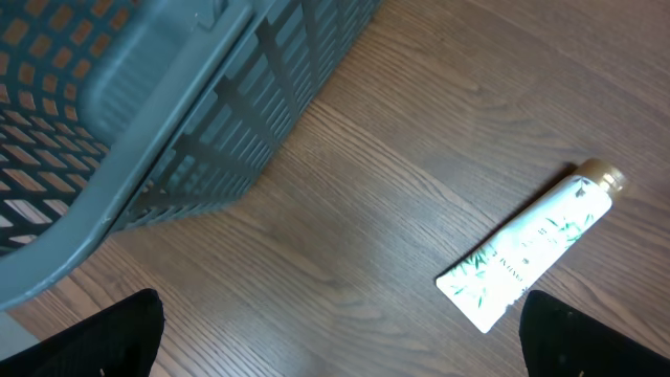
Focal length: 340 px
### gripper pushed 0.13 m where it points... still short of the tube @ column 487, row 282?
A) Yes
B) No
A) Yes

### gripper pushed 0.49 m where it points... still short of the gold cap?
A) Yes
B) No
B) No

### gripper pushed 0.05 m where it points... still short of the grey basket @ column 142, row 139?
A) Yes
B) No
A) Yes

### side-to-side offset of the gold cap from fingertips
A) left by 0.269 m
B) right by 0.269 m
B) right by 0.269 m

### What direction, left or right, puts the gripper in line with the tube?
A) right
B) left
A) right

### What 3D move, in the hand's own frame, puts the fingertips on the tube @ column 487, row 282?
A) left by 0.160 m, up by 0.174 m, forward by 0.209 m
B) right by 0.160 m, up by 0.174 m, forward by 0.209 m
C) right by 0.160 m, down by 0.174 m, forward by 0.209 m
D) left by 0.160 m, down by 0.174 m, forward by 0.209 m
C) right by 0.160 m, down by 0.174 m, forward by 0.209 m

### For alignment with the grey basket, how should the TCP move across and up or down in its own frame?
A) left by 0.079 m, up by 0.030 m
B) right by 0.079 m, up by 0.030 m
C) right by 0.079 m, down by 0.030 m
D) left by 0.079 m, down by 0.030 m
A) left by 0.079 m, up by 0.030 m

